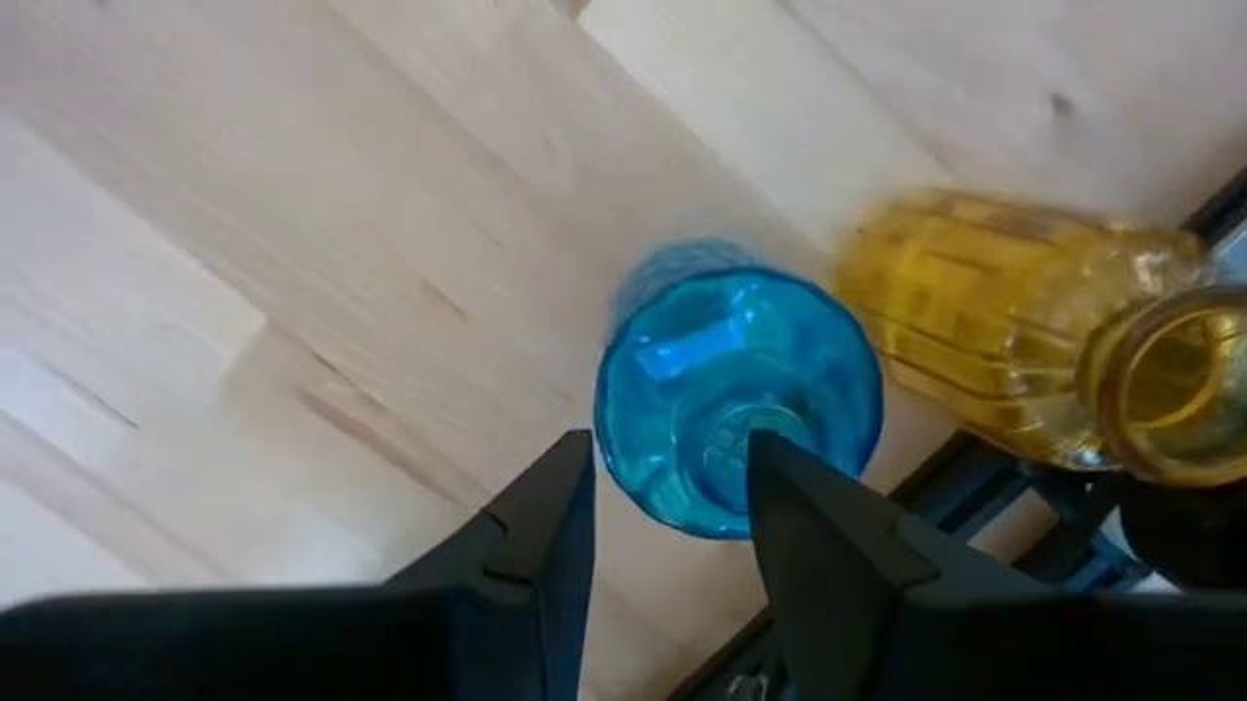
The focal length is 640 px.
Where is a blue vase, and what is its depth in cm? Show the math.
Pixel: (737, 359)
Endpoints: (611, 339), (862, 467)
Apparent span = sqrt((862 - 611)**2 + (467 - 339)**2) = 282 px
Actual span ~ 5.2 cm
Distance = focal length * actual span / apparent span = 640 * 5.2 / 282 = 11.8 cm
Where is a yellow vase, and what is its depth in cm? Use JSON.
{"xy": [1045, 318], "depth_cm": 12.5}
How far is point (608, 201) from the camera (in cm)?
20.6
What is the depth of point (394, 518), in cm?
24.0
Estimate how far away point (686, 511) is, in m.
0.117
